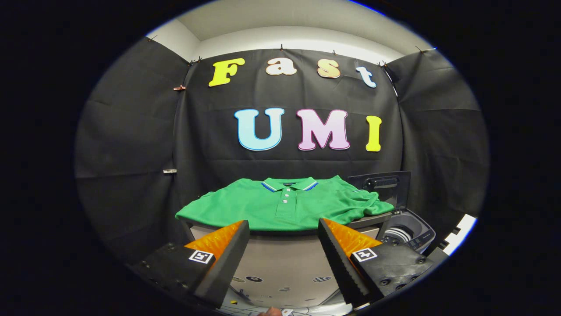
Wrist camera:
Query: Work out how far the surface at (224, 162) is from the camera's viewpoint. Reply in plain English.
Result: The camera is separated from the surface at (224, 162) by 36.3 inches.
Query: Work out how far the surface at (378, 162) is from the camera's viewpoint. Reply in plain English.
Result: The camera is separated from the surface at (378, 162) by 36.2 inches.
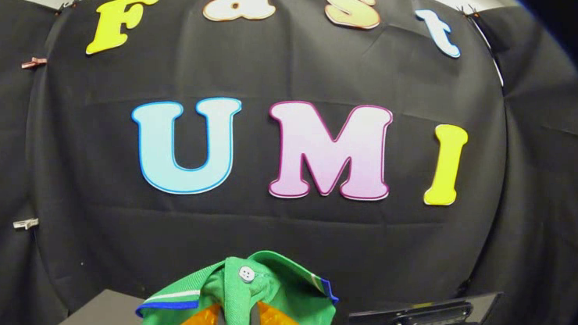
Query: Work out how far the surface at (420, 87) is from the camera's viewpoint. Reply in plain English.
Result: The camera is separated from the surface at (420, 87) by 28.7 inches.
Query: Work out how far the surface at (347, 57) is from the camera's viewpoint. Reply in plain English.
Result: The camera is separated from the surface at (347, 57) by 28.1 inches.
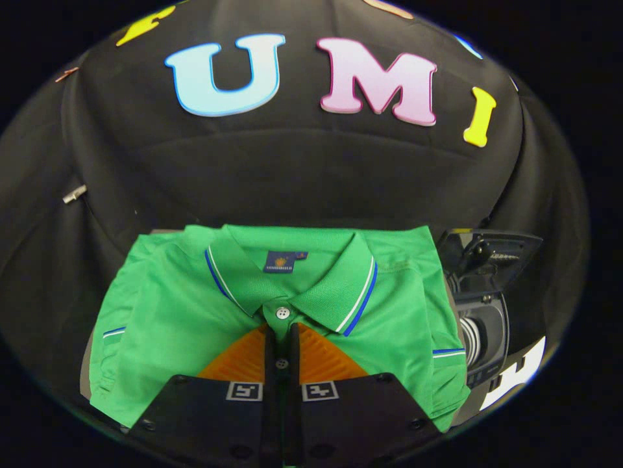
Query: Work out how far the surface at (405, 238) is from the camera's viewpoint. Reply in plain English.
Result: The camera is separated from the surface at (405, 238) by 9.2 inches.
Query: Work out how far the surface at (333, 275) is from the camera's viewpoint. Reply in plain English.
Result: The camera is separated from the surface at (333, 275) by 6.7 inches.
